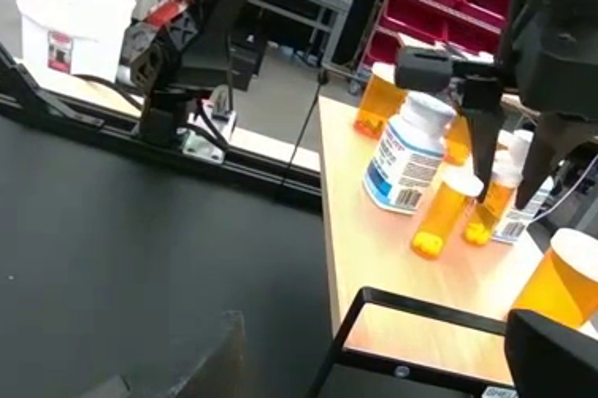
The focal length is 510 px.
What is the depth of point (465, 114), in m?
0.342
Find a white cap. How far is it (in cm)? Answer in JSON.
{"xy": [425, 113], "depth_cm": 37.5}
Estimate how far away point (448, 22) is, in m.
3.899
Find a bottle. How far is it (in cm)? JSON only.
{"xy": [460, 186], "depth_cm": 33.2}
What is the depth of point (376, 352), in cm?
25.5
